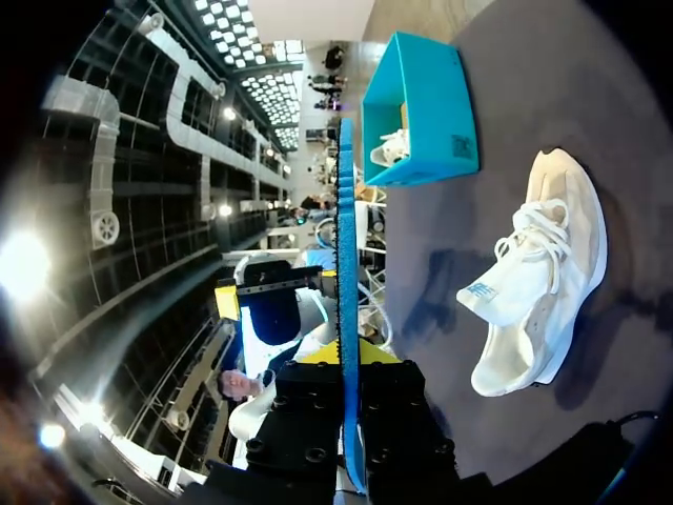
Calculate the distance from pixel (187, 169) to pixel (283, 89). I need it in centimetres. 410.2 centimetres.
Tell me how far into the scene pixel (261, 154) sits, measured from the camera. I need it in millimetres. 6907 millimetres.
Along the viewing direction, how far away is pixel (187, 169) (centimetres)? 436.2 centimetres.
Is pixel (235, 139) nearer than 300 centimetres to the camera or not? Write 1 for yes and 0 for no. 0
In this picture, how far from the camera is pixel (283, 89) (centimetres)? 560.2 centimetres.
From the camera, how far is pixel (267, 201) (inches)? 286.5 inches.
